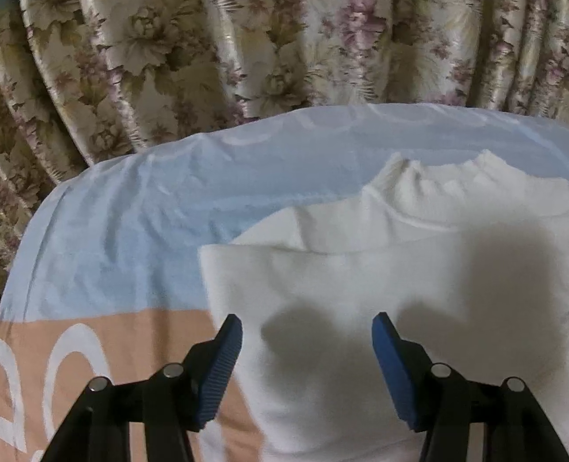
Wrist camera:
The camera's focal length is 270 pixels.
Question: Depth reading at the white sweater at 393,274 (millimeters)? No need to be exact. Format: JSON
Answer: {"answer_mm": 167}

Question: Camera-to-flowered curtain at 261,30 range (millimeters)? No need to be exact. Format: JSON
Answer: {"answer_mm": 395}

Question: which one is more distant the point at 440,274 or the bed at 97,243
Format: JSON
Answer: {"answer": "bed at 97,243"}

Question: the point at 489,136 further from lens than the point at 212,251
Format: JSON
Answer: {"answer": true}

